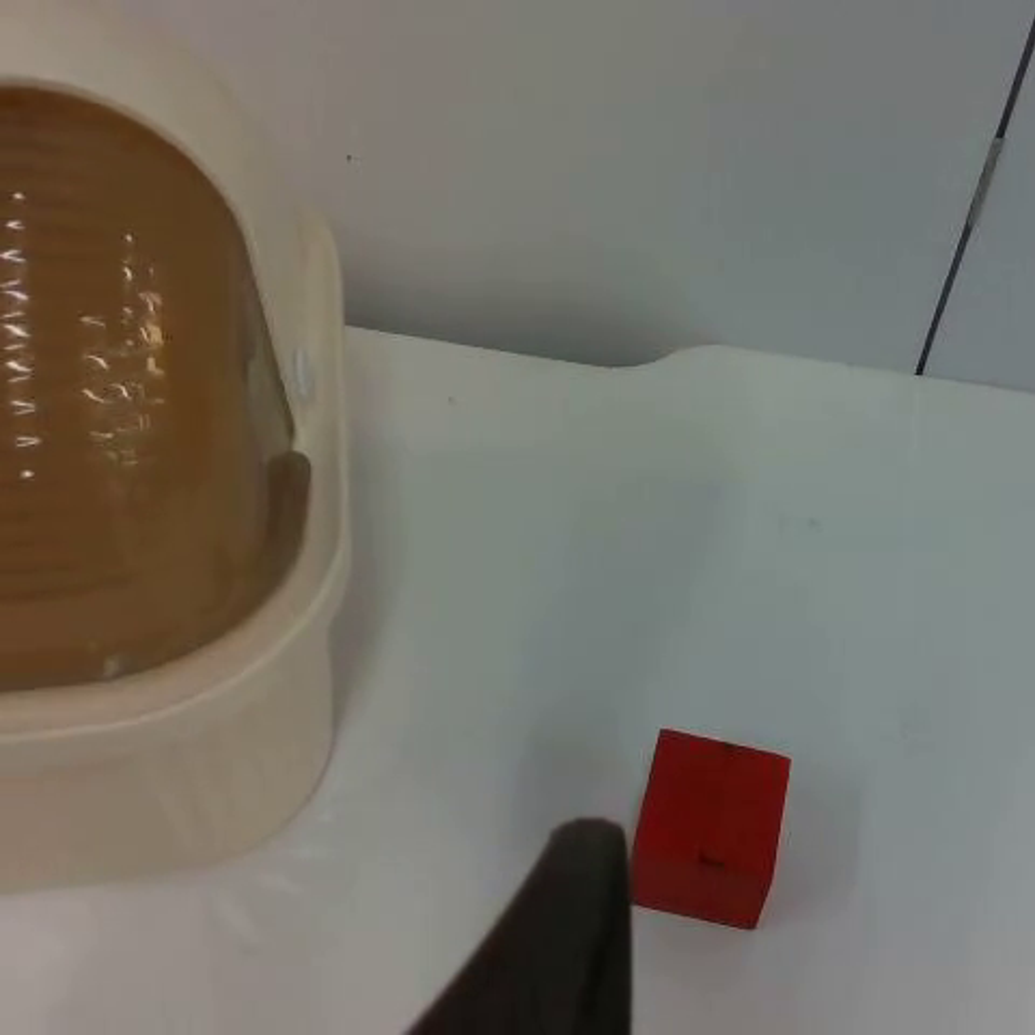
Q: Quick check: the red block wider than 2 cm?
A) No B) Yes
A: B)
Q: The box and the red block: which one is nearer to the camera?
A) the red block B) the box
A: B)
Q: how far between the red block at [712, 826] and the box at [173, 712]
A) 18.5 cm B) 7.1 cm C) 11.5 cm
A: A)
